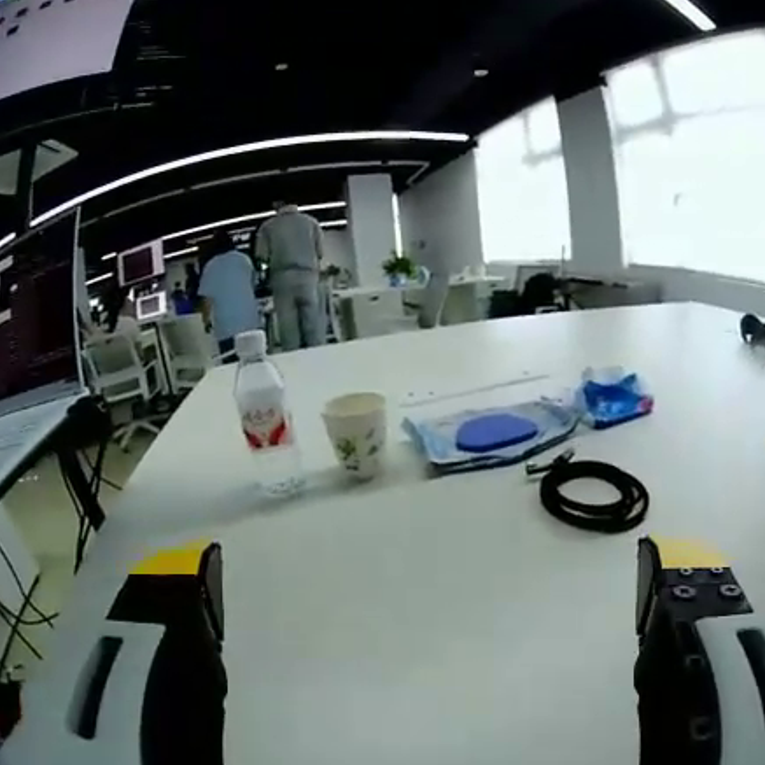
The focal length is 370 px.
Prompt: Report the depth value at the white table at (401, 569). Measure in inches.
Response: Around 11 in

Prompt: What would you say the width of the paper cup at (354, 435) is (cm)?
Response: Around 6 cm

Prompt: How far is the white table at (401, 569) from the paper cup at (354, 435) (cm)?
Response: Around 15 cm

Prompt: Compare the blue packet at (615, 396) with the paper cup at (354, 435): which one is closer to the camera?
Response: The paper cup

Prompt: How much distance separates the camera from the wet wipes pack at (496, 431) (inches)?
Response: Around 18 in

